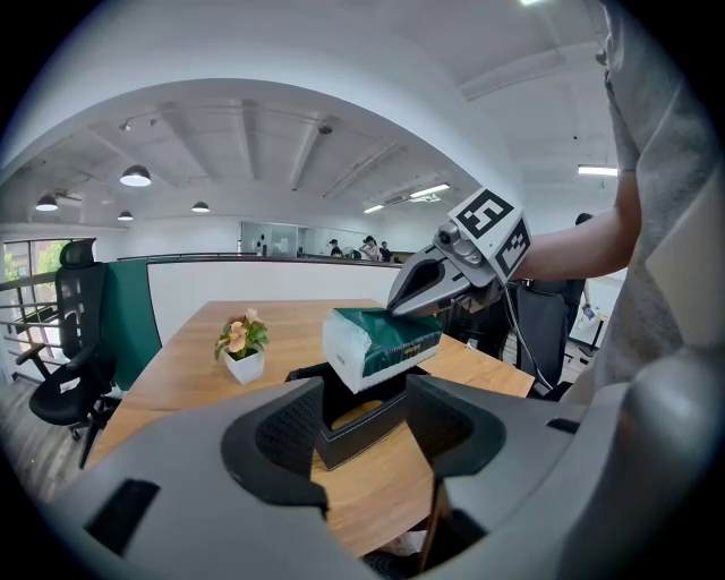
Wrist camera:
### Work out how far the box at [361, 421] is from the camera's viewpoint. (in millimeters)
Close to 177 millimeters.

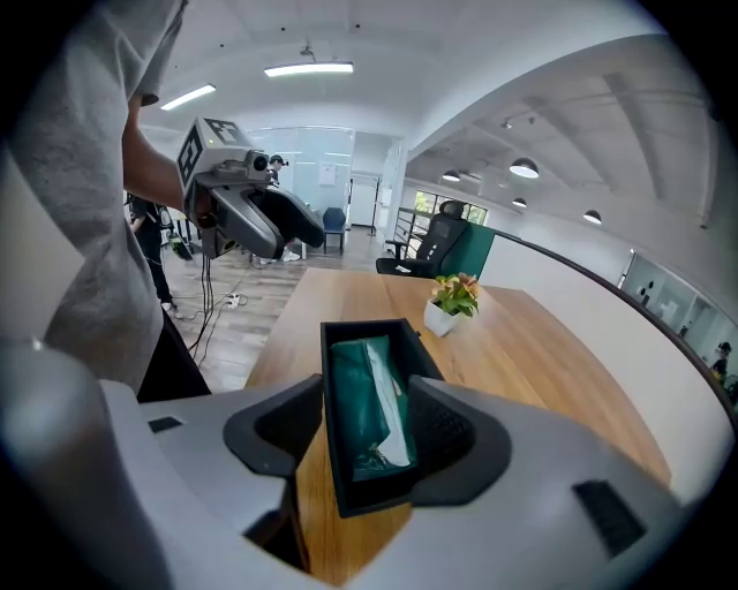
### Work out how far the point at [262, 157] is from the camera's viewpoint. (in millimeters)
Close to 151 millimeters.

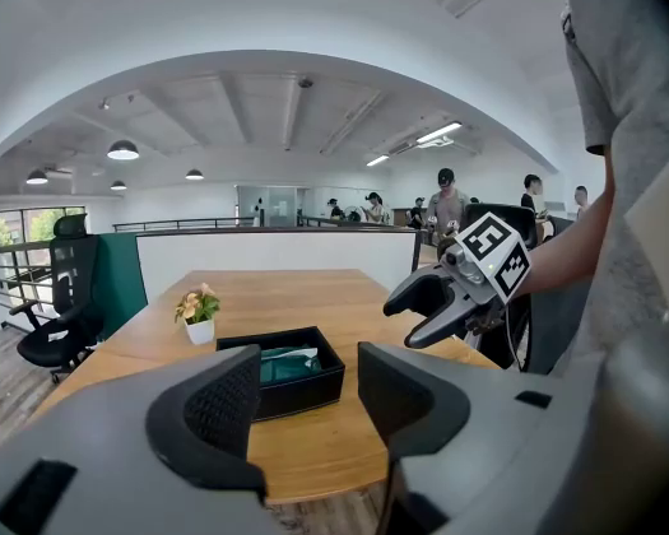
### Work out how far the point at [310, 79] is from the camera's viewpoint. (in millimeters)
Close to 1843 millimeters.

